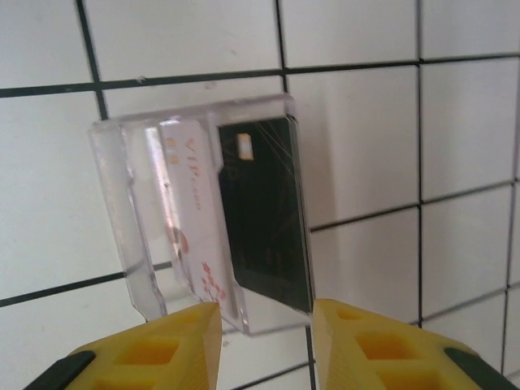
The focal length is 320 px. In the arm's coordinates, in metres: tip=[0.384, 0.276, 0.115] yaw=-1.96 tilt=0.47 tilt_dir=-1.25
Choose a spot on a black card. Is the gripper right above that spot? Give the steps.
Black card: pixel (264, 220)
Where the gripper would land: (224, 261)
Error right in the picture ≈ 0.021 m
Error up in the picture ≈ 0.015 m
Picture right, in the arm's axes = (cos(yaw), sin(yaw)) = (cos(-1.96), sin(-1.96)) = (-0.379, -0.925)
Picture up, in the arm's axes = (-sin(yaw), cos(yaw)) = (0.925, -0.379)
Move = error right × picture right + error up × picture up = 0.021 × (-0.379, -0.925) + 0.015 × (0.925, -0.379) = (0.006, -0.025) m
Goal = tip + move = (0.384, 0.276) + (0.006, -0.025) = (0.390, 0.251) m
Distance to move = √(0.006² + (-0.025)²) = 0.026 m
Lined up (within 0.02 m)? 0.026 ≥ 0.02, so no
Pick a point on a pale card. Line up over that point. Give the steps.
Pale card: pixel (196, 220)
Where the gripper would land: (224, 261)
Error right in the picture ≈ -0.009 m
Error up in the picture ≈ 0.016 m
Picture right, in the arm's axes = (cos(yaw), sin(yaw)) = (cos(-1.96), sin(-1.96)) = (-0.379, -0.925)
Picture up, in the arm's axes = (-sin(yaw), cos(yaw)) = (0.925, -0.379)
Move = error right × picture right + error up × picture up = -0.009 × (-0.379, -0.925) + 0.016 × (0.925, -0.379) = (0.018, 0.002) m
Goal = tip + move = (0.384, 0.276) + (0.018, 0.002) = (0.402, 0.278) m
Distance to move = √(0.018² + 0.002²) = 0.018 m
Lined up already (within 0.02 m)? 0.018 < 0.02, so yes
